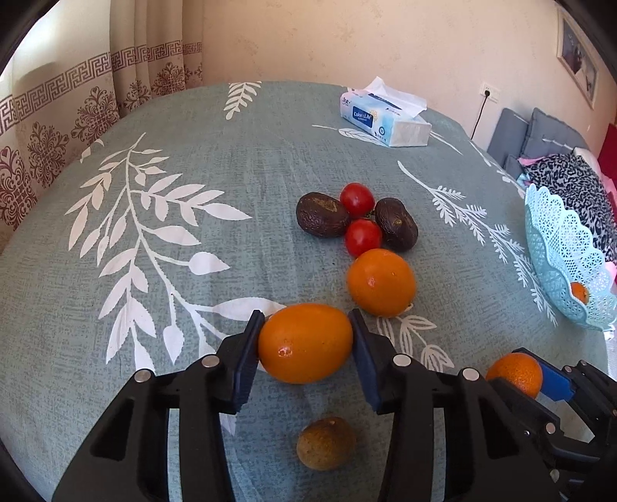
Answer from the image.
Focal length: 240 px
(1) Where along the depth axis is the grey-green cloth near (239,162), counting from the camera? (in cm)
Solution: 22.5 cm
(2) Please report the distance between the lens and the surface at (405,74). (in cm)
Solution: 83.8 cm
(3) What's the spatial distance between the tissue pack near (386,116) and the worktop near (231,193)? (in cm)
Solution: 22.6 cm
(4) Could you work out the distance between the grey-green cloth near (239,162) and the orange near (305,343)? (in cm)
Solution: 19.9 cm
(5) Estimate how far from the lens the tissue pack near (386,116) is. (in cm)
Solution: 26.4 cm
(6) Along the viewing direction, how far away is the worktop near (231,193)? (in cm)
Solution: 19.5 cm
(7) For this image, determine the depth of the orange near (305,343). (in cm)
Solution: 9.2 cm
